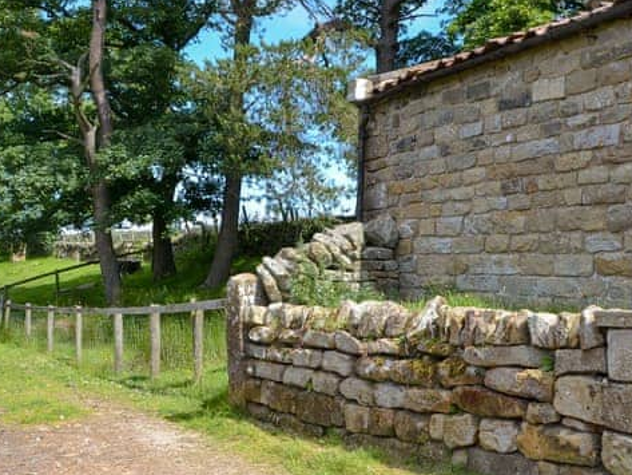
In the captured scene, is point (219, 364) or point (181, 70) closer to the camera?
point (219, 364)

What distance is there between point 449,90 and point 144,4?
11928 mm

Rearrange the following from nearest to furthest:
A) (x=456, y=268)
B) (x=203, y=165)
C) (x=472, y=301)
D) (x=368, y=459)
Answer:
(x=368, y=459), (x=472, y=301), (x=456, y=268), (x=203, y=165)

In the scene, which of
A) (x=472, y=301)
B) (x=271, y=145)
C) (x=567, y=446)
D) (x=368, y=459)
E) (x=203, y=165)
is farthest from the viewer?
(x=203, y=165)

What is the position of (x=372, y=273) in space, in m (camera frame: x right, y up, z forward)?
(0.71, -0.45, 9.04)

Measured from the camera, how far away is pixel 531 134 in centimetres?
748

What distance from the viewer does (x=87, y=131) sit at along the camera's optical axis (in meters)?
16.2

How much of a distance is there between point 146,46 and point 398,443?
14.0 m

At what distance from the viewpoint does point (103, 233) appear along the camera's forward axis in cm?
1611

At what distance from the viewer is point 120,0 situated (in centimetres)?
1819

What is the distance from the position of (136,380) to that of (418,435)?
509cm

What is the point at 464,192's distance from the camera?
8305 mm

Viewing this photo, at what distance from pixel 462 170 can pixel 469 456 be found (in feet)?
14.2

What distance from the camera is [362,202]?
9859 millimetres

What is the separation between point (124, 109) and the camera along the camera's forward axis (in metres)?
18.0

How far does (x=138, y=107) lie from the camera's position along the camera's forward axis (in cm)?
1777

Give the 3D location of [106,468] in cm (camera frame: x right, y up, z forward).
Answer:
(-161, -177, 554)

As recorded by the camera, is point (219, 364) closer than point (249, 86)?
Yes

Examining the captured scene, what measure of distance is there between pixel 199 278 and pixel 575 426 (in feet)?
46.8

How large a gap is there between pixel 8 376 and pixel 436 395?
741 cm

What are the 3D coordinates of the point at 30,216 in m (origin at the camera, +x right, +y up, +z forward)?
(-6.15, 0.46, 15.45)

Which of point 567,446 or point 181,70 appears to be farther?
point 181,70

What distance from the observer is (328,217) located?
41.9 ft
